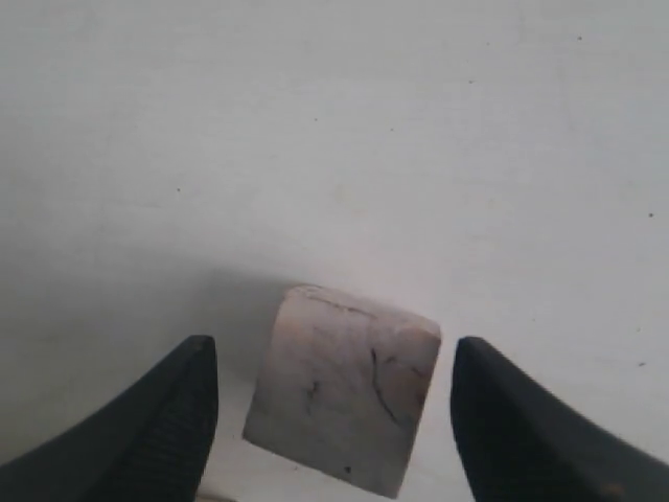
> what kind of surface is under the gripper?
it's a plain, pale whitish-grey surface with small dark specks scattered on it.
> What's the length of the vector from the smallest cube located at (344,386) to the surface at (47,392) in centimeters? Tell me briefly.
About 11 centimeters, straight-line.
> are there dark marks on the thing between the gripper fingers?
yes, it has a few dark streaks and spots on it.
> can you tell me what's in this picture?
a pale pinkish block with dark veiny marks sits on a light speckled surface, between two dark gripper fingers.
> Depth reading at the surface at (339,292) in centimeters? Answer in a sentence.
The depth is 16 centimeters.
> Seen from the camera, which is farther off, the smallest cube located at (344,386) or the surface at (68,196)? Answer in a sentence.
That would be the surface at (68,196).
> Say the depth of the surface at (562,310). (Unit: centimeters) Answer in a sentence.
I'd say 15 centimeters.
